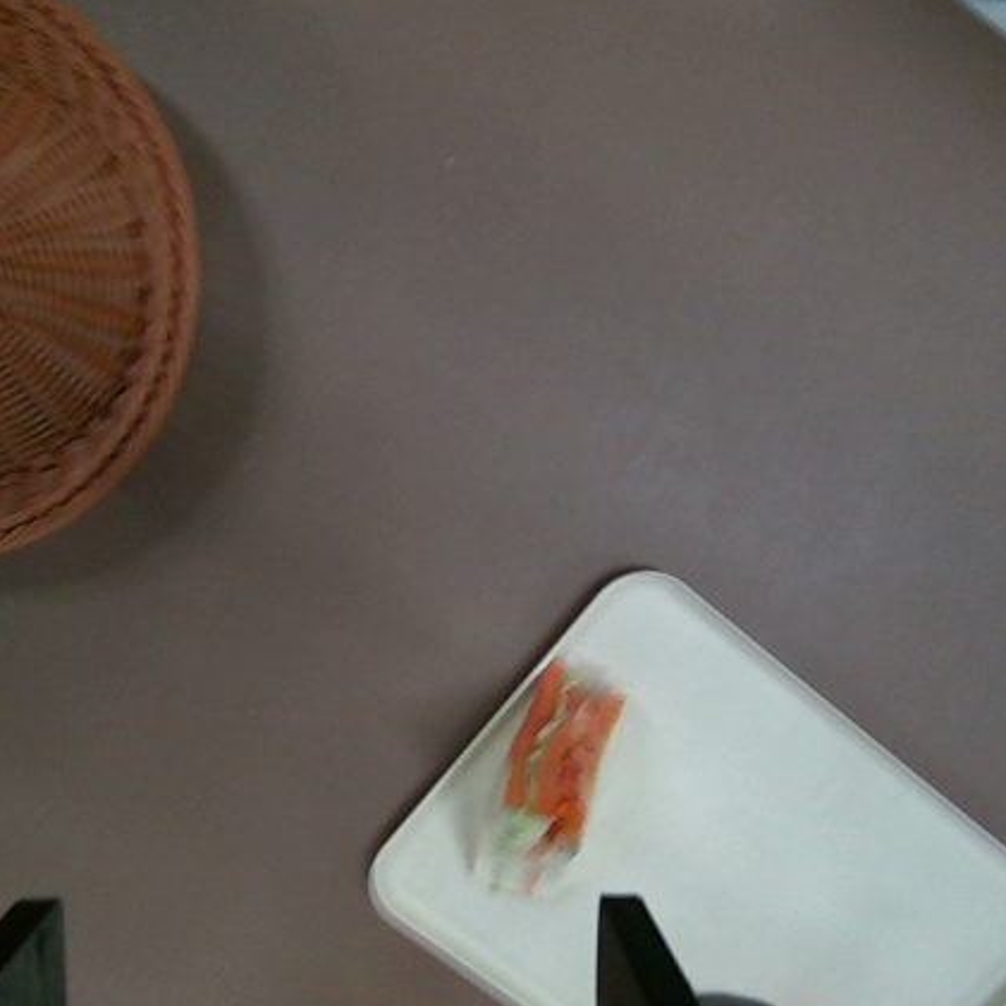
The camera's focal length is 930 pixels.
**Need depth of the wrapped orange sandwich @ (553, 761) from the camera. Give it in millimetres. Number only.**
474

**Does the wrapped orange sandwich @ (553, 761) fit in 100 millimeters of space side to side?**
Yes.

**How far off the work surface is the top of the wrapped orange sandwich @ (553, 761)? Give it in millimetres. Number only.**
103

